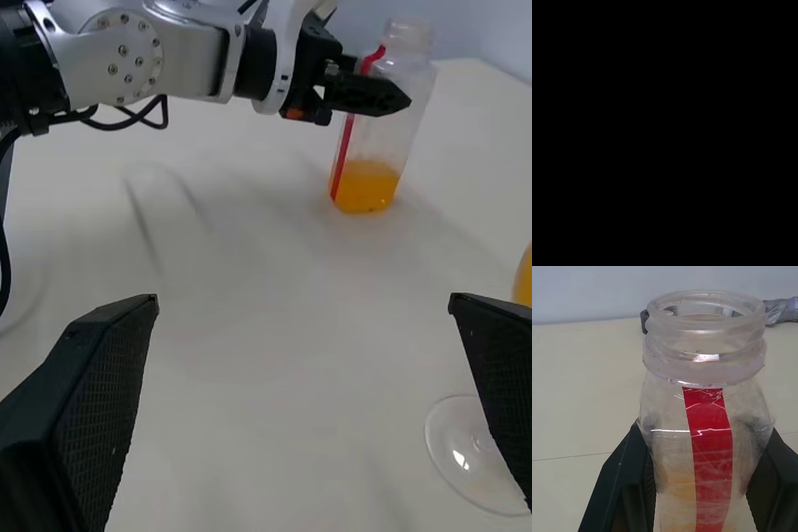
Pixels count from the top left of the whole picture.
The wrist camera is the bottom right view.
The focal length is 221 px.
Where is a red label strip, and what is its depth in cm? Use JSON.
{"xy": [707, 437], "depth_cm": 6.1}
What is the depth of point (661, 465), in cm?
6.7
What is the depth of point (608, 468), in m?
0.064
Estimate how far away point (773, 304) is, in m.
0.432
